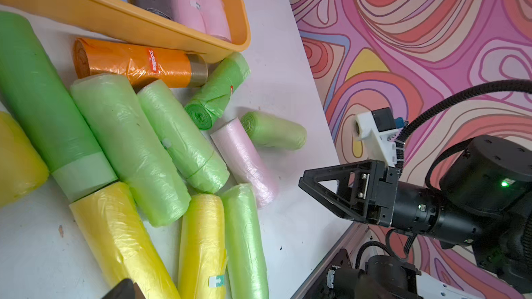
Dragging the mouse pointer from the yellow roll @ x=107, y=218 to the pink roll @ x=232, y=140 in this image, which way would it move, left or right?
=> Right.
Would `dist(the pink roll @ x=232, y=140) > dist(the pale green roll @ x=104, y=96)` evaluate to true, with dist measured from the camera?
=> Yes.
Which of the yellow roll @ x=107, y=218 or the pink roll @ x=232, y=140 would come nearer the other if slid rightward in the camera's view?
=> The yellow roll.
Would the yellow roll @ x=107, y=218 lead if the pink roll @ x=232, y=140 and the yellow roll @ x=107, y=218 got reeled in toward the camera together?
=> Yes.
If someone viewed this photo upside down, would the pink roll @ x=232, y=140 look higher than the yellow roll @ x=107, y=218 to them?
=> No.
